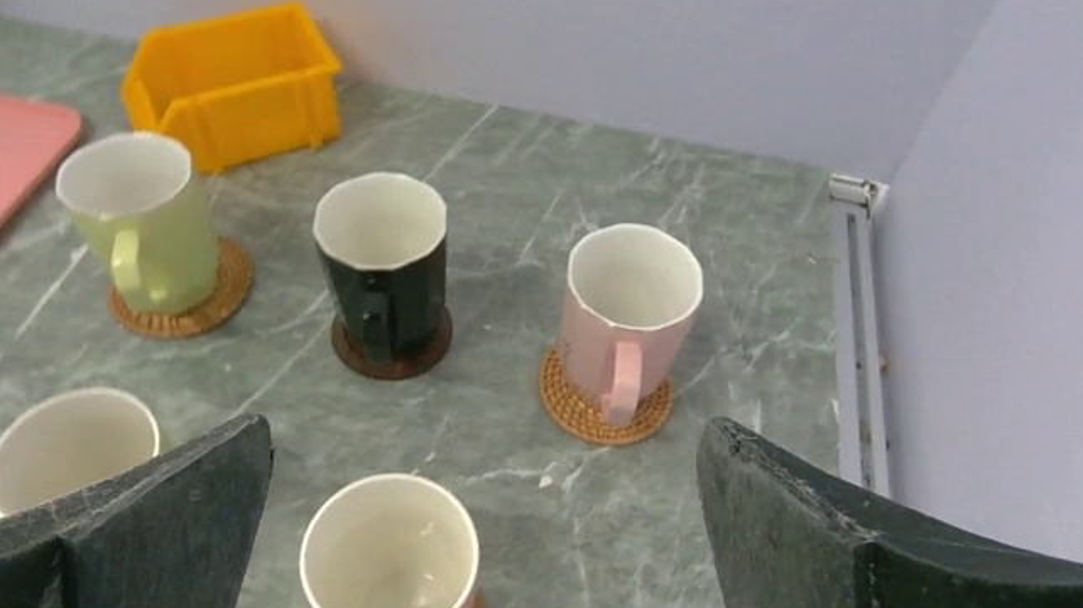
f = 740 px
[request] Approaching the glossy black mug near (380,213) to sweep it apart from the pale pink mug near (634,272): come at it from the left or right, in camera terms?
[reply] right
[request] Working up from the photo's lower edge, would the woven orange disc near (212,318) be met later than the glossy black mug near (380,213)?
[reply] no
[request] If this photo were printed on thin paper and held up to a light, would the glossy black mug near (380,213) look to the right or left of the woven orange disc when seen from the back?
[reply] left
[request] After a horizontal flip of the picture, which one should I tell a viewer is the rightmost, the pale pink mug near (634,272) or the woven orange disc?
[reply] the woven orange disc
